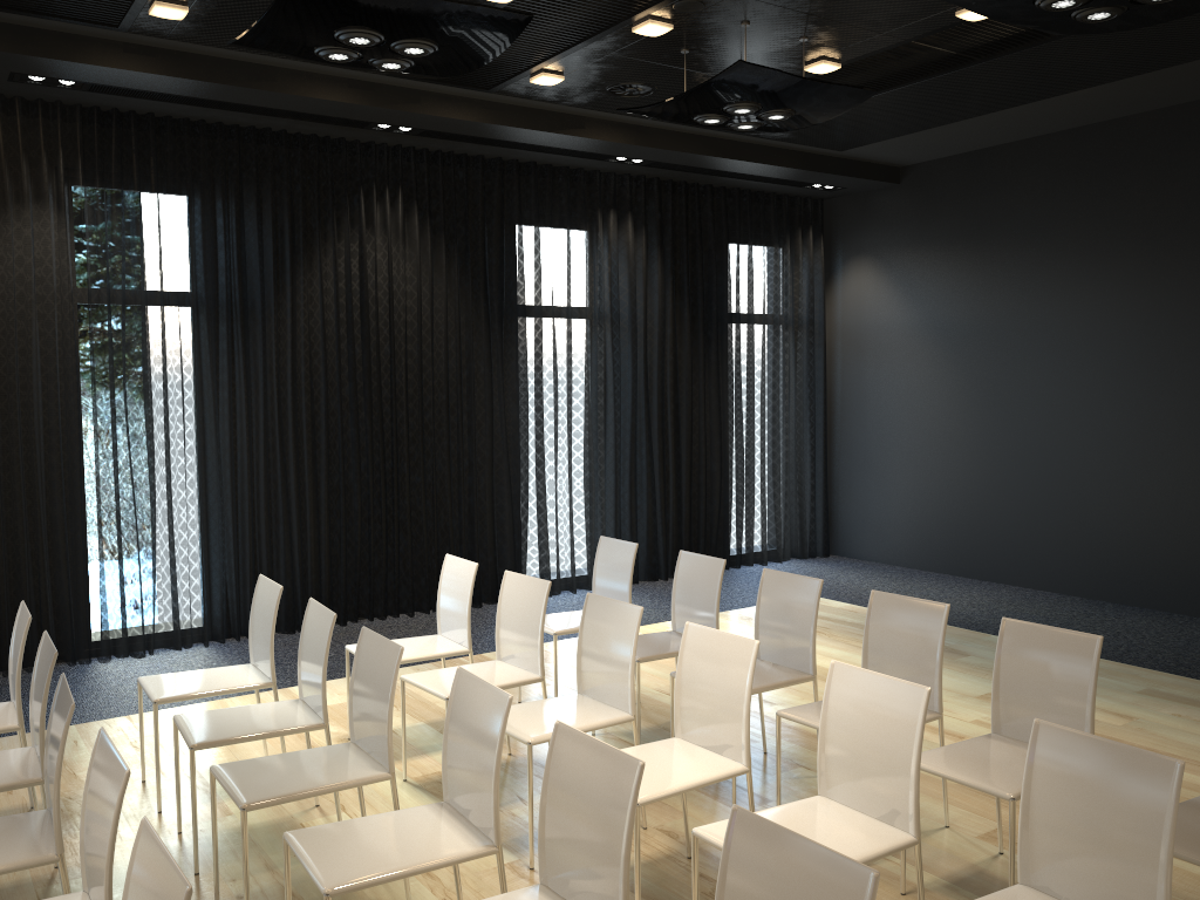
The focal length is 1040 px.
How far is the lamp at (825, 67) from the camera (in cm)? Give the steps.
Endpoints: (803, 70), (841, 63)
Actual span ≈ 23.2 cm
Span in the image = sqrt((841 - 803)^2 + (70 - 63)^2) = 39 px
Distance from the camera = focal length * actual span / span in the image = 1040 * 23.2 / 39 = 618.7 cm
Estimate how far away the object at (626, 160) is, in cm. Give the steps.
Endpoints: (610, 159), (642, 163)
Actual span ≈ 26.2 cm
Span in the image = sqrt((642 - 610)^2 + (163 - 159)^2) = 32 px
Distance from the camera = focal length * actual span / span in the image = 1040 * 26.2 / 32 = 851.5 cm
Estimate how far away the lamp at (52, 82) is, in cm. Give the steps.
Endpoints: (8, 76), (86, 86)
Actual span ≈ 45.4 cm
Span in the image = sqrt((86 - 8)^2 + (86 - 76)^2) = 79 px
Distance from the camera = focal length * actual span / span in the image = 1040 * 45.4 / 79 = 597.7 cm
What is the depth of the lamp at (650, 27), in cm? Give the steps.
Endpoints: (632, 26), (672, 29)
Actual span ≈ 21.4 cm
Span in the image = sqrt((672 - 632)^2 + (29 - 26)^2) = 40 px
Distance from the camera = focal length * actual span / span in the image = 1040 * 21.4 / 40 = 556.4 cm
